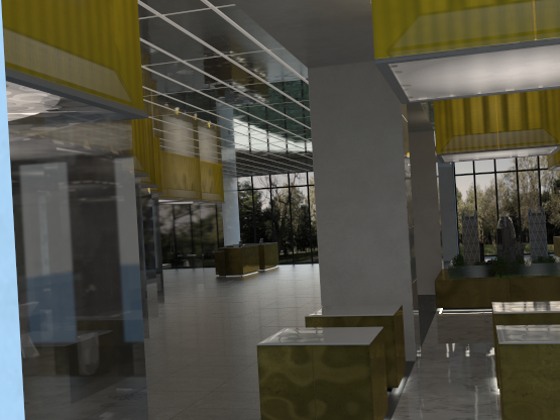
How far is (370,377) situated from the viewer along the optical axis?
974 cm

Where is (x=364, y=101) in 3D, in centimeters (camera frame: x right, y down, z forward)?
(148, -194, 1586)

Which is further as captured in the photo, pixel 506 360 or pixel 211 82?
pixel 211 82

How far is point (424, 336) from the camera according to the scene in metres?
18.8

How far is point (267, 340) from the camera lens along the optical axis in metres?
10.3

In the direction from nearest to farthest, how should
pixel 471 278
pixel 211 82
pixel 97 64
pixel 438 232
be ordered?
pixel 97 64 → pixel 211 82 → pixel 471 278 → pixel 438 232

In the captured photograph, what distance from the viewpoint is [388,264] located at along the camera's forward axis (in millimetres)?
15748

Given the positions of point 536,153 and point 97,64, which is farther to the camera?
point 536,153

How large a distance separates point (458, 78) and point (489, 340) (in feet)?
28.0

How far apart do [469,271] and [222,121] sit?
881 cm

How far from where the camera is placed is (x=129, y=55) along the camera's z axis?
9672mm

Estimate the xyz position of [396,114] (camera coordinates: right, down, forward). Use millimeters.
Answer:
(2014, -1683, 15736)

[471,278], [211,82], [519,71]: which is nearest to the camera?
[519,71]

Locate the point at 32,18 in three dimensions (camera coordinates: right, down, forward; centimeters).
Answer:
(-218, -170, 744)

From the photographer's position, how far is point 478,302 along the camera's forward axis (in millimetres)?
23451

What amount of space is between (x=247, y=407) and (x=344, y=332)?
2.16 m

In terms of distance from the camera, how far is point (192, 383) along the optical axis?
14.1 metres

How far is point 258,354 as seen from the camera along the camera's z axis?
10005mm

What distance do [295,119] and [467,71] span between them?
18007 millimetres

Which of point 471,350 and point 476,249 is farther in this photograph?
point 476,249

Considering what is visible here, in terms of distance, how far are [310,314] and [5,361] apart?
12370 millimetres

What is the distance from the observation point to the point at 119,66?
30.7ft

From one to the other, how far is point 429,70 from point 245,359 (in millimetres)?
8134
